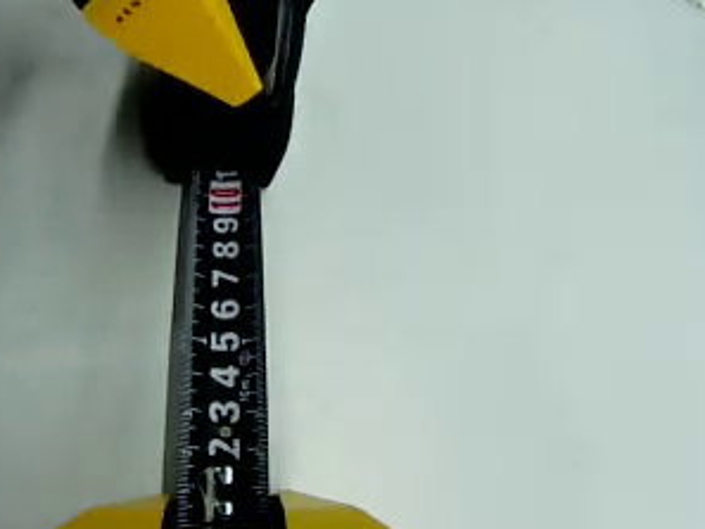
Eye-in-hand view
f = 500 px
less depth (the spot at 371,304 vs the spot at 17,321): the spot at 17,321
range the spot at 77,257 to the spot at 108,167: 39 millimeters
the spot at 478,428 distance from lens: 157 millimeters
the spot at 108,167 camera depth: 165 millimeters
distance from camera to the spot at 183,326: 130 millimeters
